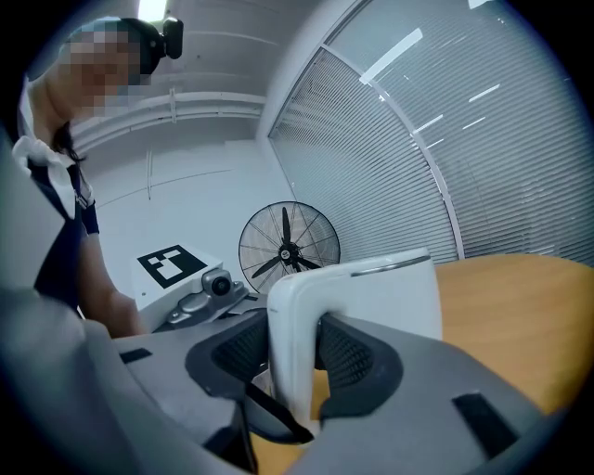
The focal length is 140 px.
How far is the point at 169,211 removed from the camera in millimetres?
903

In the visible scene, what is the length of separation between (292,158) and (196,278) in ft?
4.08

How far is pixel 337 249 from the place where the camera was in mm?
915

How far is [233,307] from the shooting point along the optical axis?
0.390ft

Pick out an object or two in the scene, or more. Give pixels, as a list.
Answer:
- handle (292, 315)

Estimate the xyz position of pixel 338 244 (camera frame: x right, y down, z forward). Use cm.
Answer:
(27.1, 4.2, 91.0)

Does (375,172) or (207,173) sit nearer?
(375,172)

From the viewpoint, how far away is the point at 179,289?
93mm

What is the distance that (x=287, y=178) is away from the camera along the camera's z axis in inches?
49.41

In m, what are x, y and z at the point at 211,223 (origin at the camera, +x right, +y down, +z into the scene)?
(-0.712, -0.124, 1.042)

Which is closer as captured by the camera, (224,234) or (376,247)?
(376,247)

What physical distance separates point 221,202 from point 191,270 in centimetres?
120.1

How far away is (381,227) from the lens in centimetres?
74.5

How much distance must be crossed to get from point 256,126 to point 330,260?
1647 millimetres

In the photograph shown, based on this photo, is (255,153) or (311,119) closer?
(311,119)

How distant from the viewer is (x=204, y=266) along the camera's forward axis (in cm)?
12.6

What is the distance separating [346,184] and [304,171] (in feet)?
1.30

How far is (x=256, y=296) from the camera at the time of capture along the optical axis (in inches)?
5.44
